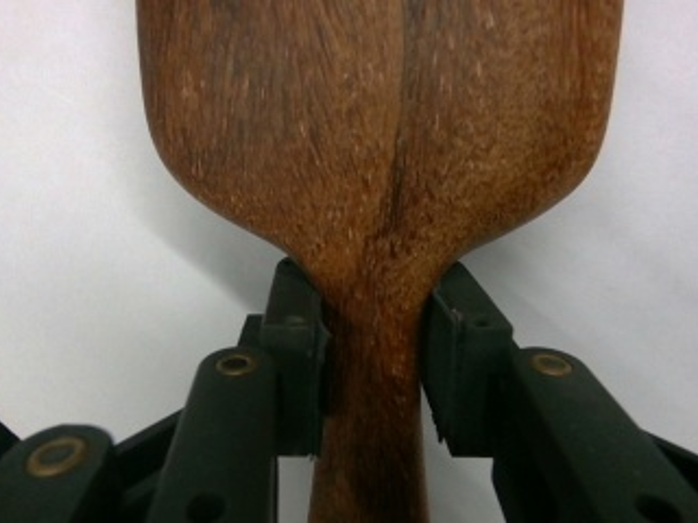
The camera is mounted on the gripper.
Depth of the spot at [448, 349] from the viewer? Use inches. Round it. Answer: 3 inches.
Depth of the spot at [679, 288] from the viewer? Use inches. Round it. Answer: 4 inches.
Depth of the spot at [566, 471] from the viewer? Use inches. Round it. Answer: 2 inches.
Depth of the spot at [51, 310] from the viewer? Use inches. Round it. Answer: 4 inches.
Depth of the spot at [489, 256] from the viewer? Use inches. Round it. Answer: 4 inches.
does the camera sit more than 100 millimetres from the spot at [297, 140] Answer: Nope.
